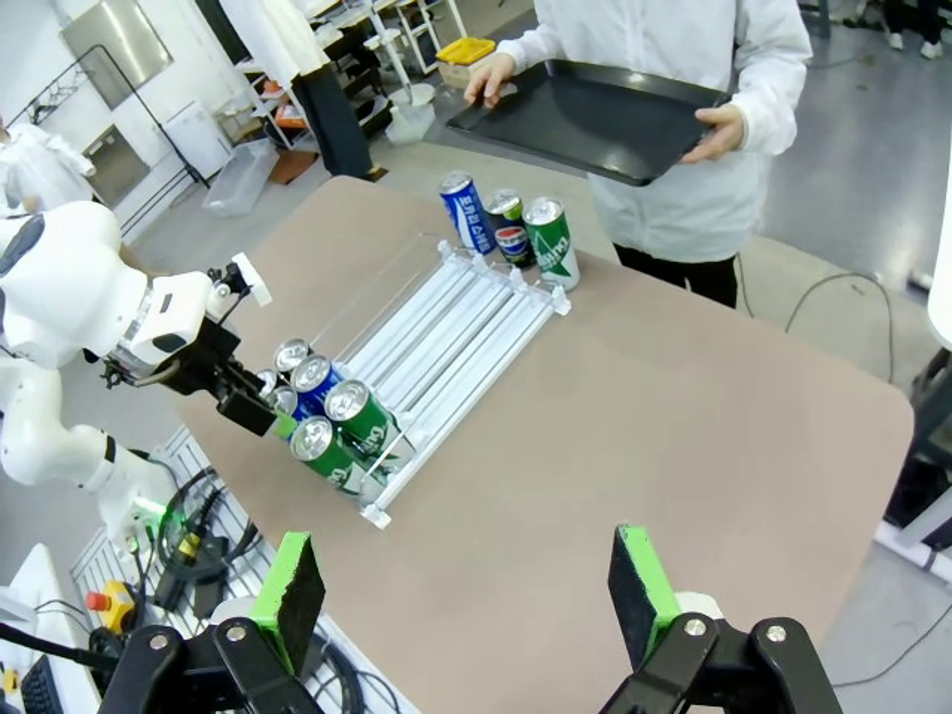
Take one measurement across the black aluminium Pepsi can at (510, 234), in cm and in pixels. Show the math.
Physical size ~ 11.5 cm
Edge pixels: (500, 189), (518, 266)
Apparent size = sqrt((518 - 500)**2 + (266 - 189)**2) = 79 px
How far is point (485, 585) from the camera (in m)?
0.540
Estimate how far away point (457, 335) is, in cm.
74.1
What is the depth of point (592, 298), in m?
0.709
